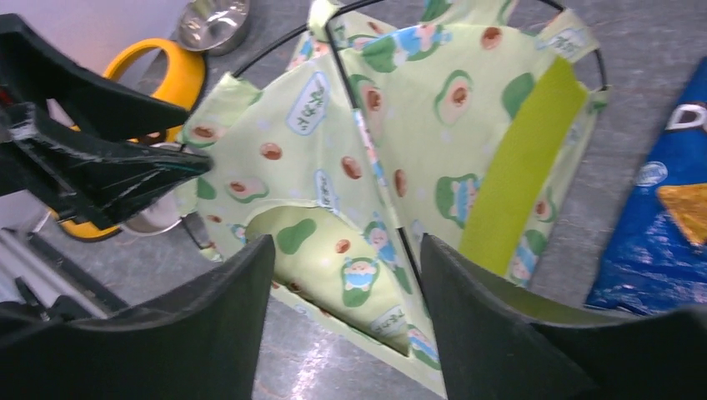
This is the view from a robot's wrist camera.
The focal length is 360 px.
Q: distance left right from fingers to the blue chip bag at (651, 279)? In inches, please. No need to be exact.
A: Roughly 11 in right.
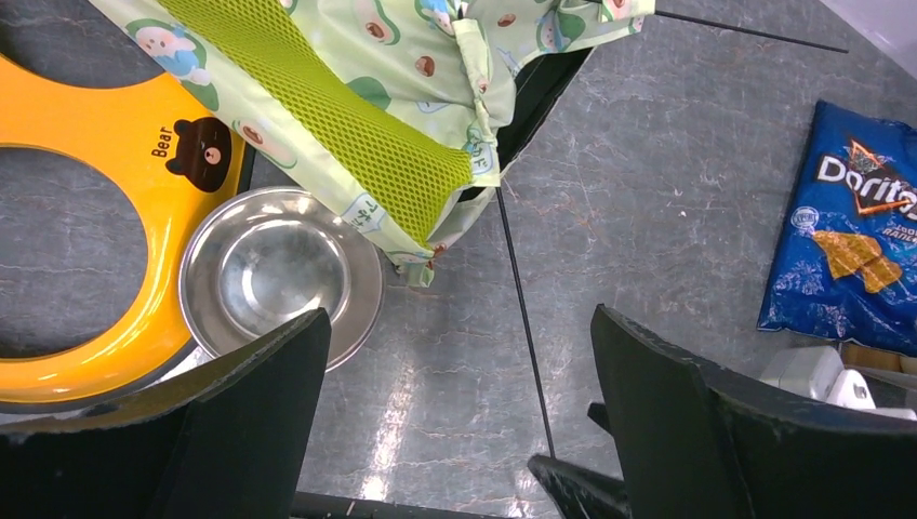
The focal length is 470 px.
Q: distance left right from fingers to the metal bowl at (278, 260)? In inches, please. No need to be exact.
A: Roughly 6 in left.
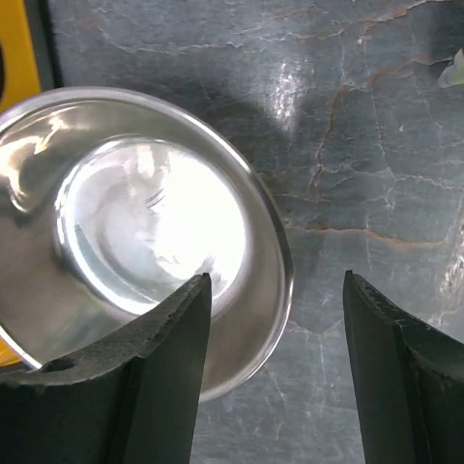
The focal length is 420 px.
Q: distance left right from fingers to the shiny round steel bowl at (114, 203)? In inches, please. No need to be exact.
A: Roughly 3 in left.
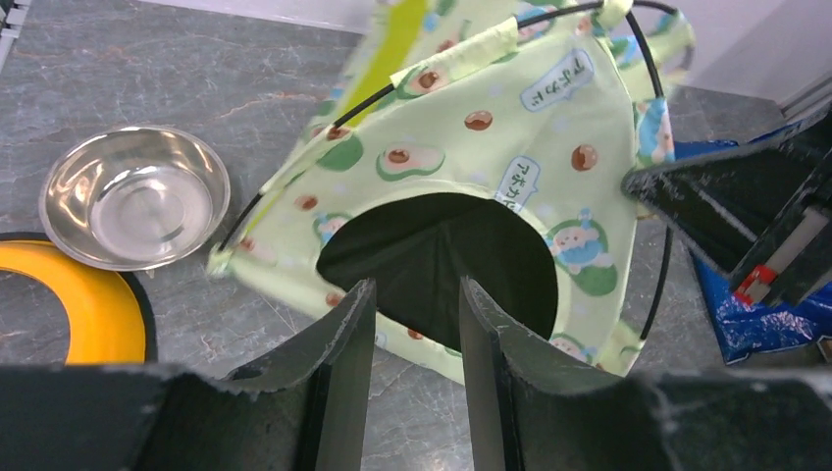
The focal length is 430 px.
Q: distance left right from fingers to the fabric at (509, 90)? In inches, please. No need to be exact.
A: Roughly 2 in right.
